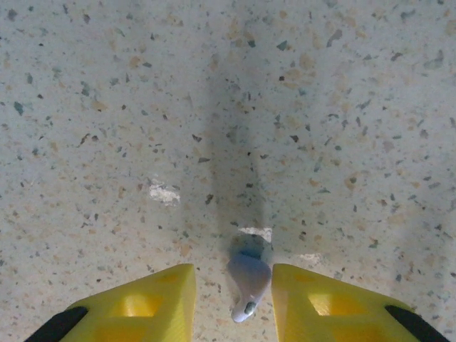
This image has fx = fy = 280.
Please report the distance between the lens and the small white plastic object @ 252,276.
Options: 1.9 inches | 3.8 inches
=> 3.8 inches
